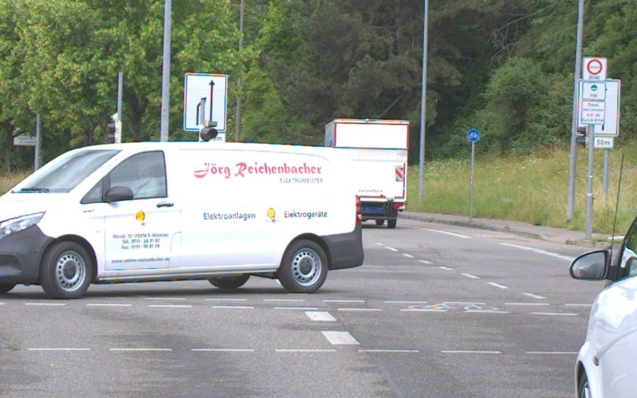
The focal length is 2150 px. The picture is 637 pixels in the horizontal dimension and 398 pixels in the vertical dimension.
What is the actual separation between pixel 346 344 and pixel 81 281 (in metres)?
7.00

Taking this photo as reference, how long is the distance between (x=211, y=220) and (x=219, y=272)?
2.15 ft

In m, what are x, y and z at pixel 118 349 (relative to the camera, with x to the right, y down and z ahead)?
(-1.67, 1.25, 17.98)

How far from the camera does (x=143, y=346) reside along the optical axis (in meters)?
18.0

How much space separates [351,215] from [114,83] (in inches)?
1656

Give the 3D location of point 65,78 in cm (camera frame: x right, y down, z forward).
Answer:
(-862, -406, 7302)

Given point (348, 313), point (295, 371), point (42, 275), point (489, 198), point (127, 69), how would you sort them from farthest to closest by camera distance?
point (489, 198) → point (127, 69) → point (42, 275) → point (348, 313) → point (295, 371)

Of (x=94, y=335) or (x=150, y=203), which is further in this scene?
(x=150, y=203)

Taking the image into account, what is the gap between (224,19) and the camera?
69.9 meters

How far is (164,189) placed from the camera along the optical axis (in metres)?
25.5

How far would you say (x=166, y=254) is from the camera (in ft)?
84.0

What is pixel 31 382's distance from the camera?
15197mm

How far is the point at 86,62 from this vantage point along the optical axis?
67907mm

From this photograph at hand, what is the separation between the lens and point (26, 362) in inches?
657

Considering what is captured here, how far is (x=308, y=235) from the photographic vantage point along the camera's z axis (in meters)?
26.8

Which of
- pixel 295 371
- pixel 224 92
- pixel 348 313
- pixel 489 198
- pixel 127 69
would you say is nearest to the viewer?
pixel 295 371

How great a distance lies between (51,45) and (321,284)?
51.4 m

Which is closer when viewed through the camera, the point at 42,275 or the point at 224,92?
the point at 42,275

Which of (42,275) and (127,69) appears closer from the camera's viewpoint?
(42,275)

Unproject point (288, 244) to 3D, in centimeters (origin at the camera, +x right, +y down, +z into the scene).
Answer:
(-37, 56, 2656)

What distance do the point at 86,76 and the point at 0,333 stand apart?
49363 mm

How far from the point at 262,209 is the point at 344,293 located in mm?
1621

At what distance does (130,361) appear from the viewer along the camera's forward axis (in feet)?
55.3
